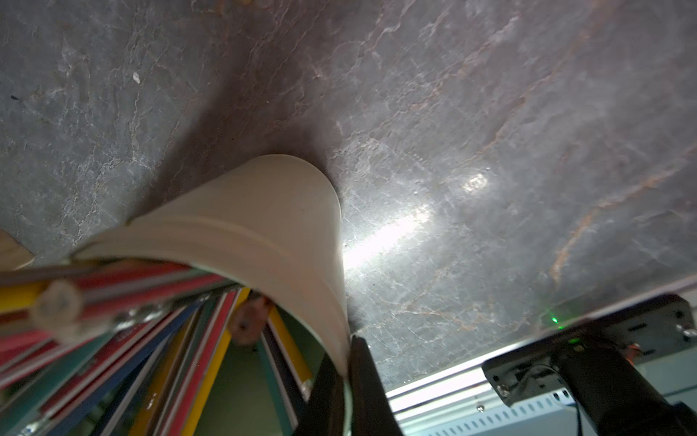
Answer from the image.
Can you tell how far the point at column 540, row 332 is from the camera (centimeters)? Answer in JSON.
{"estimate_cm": 27.4}
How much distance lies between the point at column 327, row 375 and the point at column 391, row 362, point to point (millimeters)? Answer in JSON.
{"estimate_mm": 282}
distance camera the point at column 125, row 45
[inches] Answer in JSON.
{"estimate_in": 7.8}
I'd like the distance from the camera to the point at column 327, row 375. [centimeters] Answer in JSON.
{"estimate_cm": 7.3}
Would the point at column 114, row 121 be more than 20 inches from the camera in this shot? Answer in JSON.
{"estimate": false}
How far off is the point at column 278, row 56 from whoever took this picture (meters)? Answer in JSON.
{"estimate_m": 0.192}
